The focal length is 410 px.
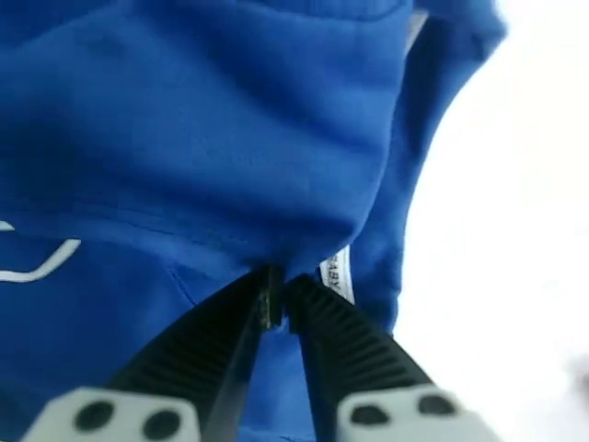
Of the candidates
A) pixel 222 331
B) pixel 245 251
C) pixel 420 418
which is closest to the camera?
pixel 420 418

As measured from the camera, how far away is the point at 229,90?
0.115 m

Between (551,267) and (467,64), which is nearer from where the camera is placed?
(467,64)

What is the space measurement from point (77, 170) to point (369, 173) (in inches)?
3.43

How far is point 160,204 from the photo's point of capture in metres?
0.129

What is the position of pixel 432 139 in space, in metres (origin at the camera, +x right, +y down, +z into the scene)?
(0.037, -0.023, 0.119)

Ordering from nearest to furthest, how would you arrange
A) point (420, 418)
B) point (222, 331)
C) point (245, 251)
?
point (420, 418)
point (222, 331)
point (245, 251)

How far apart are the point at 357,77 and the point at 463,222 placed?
0.189 ft

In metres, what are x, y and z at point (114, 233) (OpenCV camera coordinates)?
(-0.060, 0.004, 0.132)

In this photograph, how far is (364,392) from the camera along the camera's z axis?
83 mm

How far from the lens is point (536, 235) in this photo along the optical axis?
13.3 centimetres

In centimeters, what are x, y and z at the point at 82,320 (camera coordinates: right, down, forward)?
(-7.7, 3.5, 14.5)

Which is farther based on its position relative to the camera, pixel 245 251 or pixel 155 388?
pixel 245 251

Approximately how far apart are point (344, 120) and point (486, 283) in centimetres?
7.6

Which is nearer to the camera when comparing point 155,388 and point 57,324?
point 155,388

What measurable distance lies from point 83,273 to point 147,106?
6.2cm

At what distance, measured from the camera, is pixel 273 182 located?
4.84 inches

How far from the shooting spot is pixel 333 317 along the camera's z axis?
11.0cm

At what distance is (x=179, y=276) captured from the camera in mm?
139

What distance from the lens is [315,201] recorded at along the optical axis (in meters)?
0.124

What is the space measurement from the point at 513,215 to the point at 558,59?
46mm

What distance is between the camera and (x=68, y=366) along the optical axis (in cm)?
15.0
